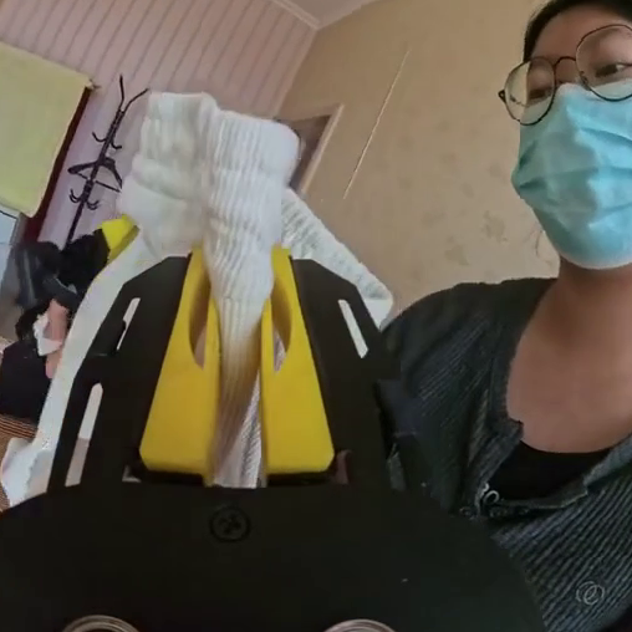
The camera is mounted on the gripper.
Between the spot at pixel (138, 65) and the spot at pixel (265, 21), the more distant from the lens is the spot at pixel (265, 21).
In this image, the depth of the spot at pixel (188, 10) is roughly 5.7 feet.
Measured point to point, the spot at pixel (188, 10) and the spot at pixel (98, 51) are 2.4 feet apart.
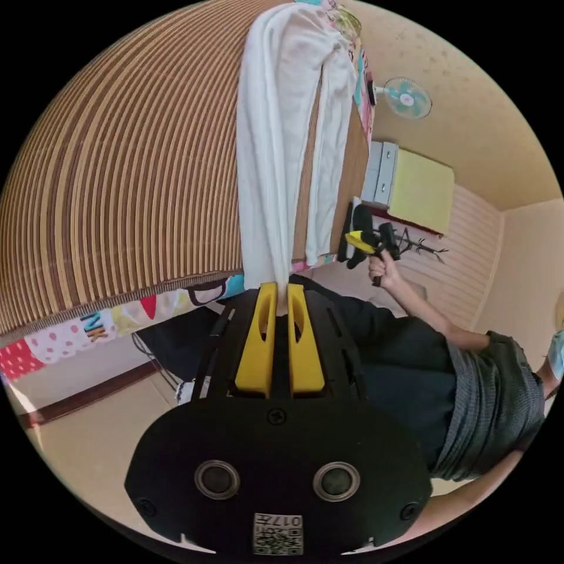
In this image, the depth of the spot at pixel (398, 164) is roughly 4.6 feet.
Measured point to point, the spot at pixel (398, 171) and the spot at pixel (413, 190) are 1.0 feet apart.
